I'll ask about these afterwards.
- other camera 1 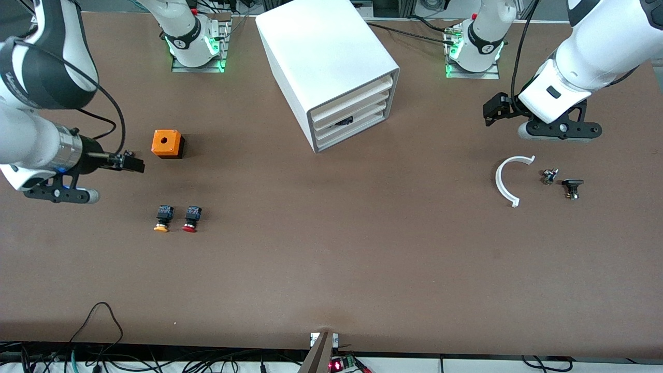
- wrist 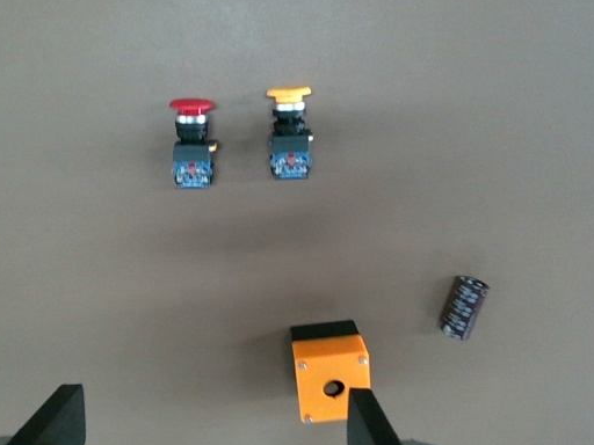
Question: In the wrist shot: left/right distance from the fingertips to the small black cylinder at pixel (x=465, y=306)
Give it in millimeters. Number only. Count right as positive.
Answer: +235

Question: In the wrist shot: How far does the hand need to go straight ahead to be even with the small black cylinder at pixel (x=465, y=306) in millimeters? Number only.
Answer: 289

